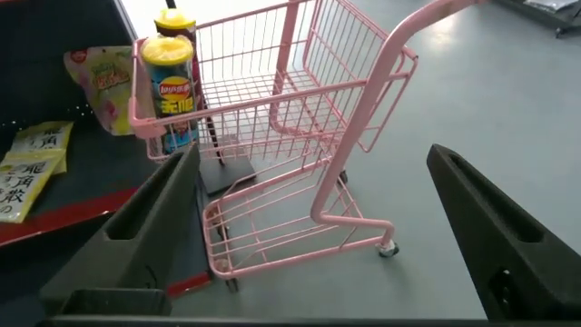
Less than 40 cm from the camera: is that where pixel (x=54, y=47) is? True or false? false
